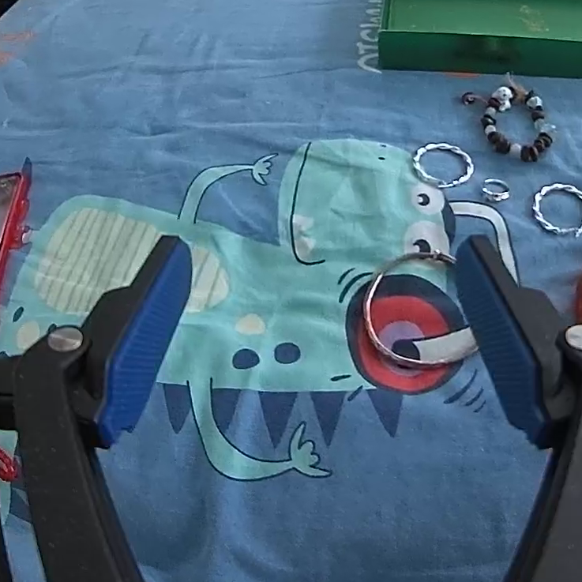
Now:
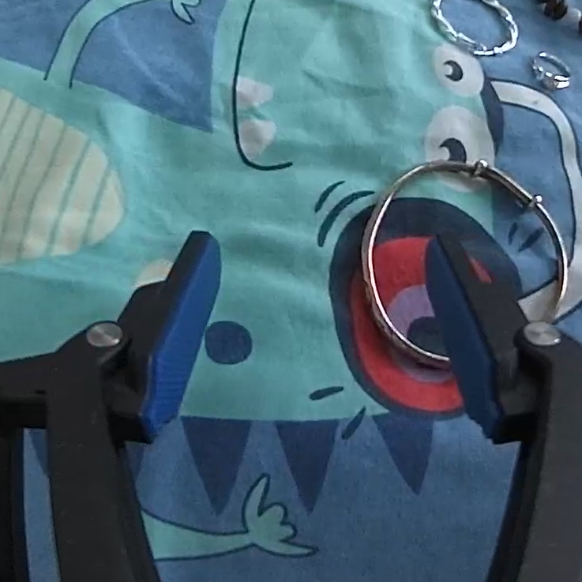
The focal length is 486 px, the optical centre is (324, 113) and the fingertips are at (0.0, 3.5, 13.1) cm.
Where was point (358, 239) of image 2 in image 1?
[362, 298]
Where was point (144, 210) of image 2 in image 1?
[241, 289]
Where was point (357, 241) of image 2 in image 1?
[361, 299]
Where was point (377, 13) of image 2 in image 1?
[376, 170]
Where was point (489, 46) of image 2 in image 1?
[450, 181]
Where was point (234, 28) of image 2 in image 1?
[290, 186]
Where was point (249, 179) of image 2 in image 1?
[300, 270]
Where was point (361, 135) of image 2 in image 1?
[364, 242]
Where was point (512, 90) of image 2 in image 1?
[463, 206]
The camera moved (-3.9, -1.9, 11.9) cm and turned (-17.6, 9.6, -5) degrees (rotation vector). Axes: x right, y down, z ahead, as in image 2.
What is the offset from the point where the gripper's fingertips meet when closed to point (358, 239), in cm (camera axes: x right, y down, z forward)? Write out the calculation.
In image 1: (362, 298)
Lens distortion: too large to triangulate
Depth by eye ≈ 14.5 cm
Right of the camera = (x − centre x) × depth / focal length = (358 − 324) × 14.5 / 486 = 1.0 cm
Down from the camera = (y − centre y) × depth / focal length = (239 − 113) × 14.5 / 486 = 3.8 cm
Offset = (right, down, depth) − fingertips = (1.0, 3.8, 14.5) − (0.0, 3.5, 13.1) = (1.0, 0.3, 1.4) cm
If I closed now, would that point be between the fingertips? maybe
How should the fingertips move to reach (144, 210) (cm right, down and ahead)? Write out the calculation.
In image 1: (241, 289)
Lens distortion: too large to triangulate
Depth by eye ≈ 14.1 cm
Right of the camera ≈ -5.6 cm
Down from the camera ≈ 3.0 cm
Offset = (right, down, depth) − fingertips = (-5.6, 3.0, 14.1) − (0.0, 3.5, 13.1) = (-5.6, -0.5, 1.0) cm
If I closed now, would that point be between the fingertips? no
